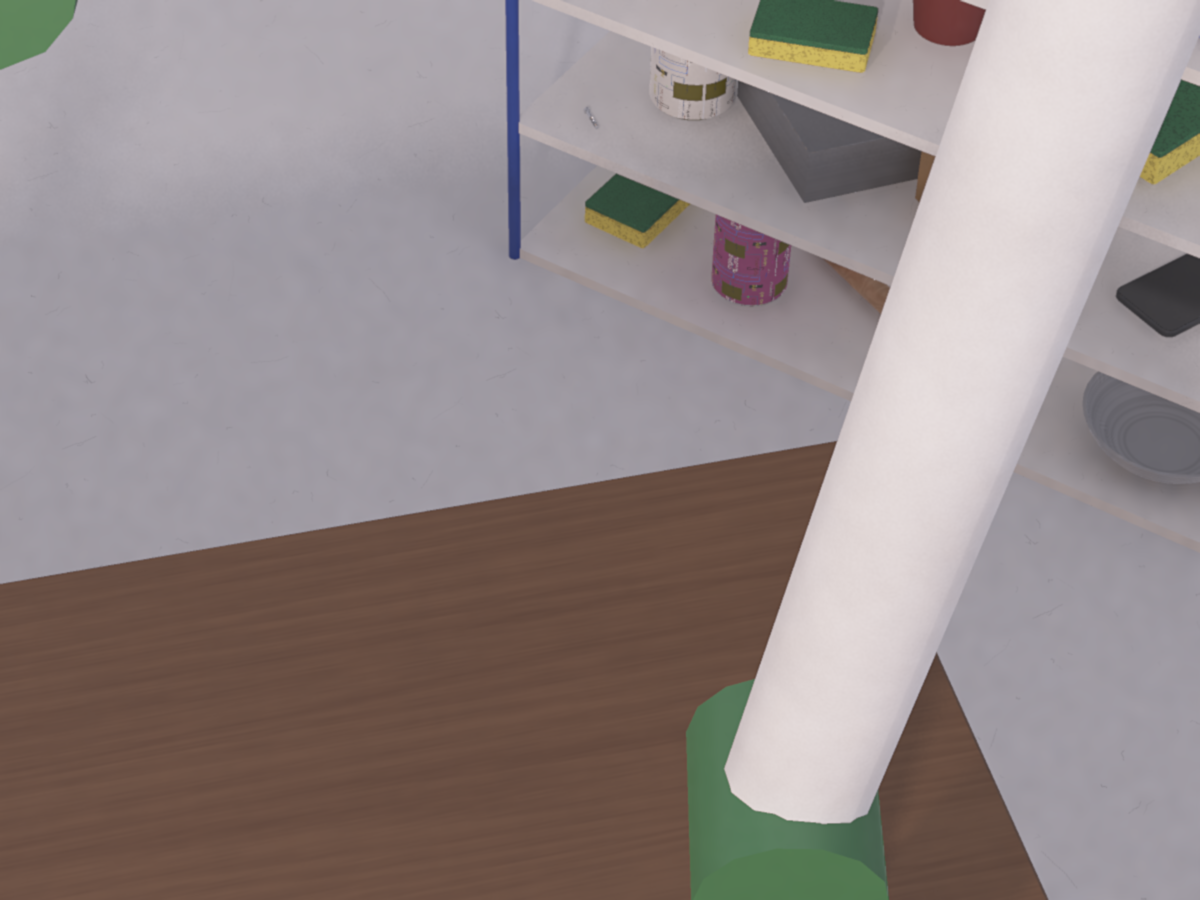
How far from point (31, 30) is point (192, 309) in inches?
66.95

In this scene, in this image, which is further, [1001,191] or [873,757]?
[873,757]

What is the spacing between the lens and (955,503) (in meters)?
0.592

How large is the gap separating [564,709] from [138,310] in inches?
54.86

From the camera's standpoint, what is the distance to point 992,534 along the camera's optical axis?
207.6 centimetres

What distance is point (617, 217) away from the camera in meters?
2.309

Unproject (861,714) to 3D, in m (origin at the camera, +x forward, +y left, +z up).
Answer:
(0.653, -0.072, -0.073)

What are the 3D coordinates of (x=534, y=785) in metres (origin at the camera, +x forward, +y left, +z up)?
(0.930, 0.026, -0.132)

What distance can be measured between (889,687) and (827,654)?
0.021m

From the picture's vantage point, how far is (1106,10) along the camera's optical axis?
1.594 feet

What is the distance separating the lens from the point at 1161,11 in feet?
1.595

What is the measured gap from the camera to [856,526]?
60.7 cm

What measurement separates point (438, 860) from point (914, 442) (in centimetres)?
38.7

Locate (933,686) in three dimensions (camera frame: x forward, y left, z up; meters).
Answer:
(0.968, -0.137, -0.097)

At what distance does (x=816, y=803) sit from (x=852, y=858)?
2.0cm

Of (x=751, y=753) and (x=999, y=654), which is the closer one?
(x=751, y=753)

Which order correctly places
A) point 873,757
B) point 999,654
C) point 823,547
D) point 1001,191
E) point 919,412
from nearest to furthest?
point 1001,191, point 919,412, point 823,547, point 873,757, point 999,654

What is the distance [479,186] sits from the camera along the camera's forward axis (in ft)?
7.872

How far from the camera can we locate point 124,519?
2.070m

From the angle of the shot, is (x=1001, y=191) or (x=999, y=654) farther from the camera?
(x=999, y=654)

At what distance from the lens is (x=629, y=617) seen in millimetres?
991

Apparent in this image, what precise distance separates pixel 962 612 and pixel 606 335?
457mm

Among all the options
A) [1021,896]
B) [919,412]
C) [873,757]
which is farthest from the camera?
[1021,896]
